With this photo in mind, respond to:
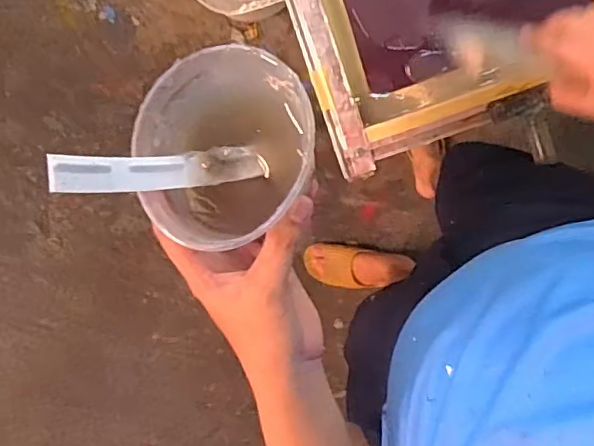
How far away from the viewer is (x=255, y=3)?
1096mm

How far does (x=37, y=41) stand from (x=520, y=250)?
1.245 meters

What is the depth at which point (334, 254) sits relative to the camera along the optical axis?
1.319 meters

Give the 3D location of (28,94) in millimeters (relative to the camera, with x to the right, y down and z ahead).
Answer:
(-622, -298, 1298)

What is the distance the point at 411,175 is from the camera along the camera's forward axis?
1324mm

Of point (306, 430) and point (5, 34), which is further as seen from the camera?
point (5, 34)

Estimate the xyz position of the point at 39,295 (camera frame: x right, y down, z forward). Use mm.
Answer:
(-633, 178, 1377)

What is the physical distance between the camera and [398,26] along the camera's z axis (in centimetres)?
65.5

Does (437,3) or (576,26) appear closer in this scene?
(576,26)

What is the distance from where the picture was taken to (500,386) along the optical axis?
1.011ft

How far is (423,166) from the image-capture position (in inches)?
48.60

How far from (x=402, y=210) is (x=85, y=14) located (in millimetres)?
856

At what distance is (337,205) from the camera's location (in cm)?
131.9

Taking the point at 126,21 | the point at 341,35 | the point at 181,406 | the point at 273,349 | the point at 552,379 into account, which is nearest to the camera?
the point at 552,379

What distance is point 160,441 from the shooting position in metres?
1.409

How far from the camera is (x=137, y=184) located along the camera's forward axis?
33.2 centimetres

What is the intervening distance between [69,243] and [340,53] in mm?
969

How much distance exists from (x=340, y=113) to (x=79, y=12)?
35.13 inches

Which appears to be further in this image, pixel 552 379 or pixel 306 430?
pixel 306 430

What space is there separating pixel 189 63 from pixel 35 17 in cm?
113.5

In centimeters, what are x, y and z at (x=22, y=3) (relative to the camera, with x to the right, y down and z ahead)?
(-62.5, -50.0, 127.6)

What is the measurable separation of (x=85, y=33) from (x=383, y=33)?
873 millimetres

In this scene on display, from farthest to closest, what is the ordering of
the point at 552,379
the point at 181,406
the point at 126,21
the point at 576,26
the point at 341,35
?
the point at 181,406 → the point at 126,21 → the point at 341,35 → the point at 576,26 → the point at 552,379
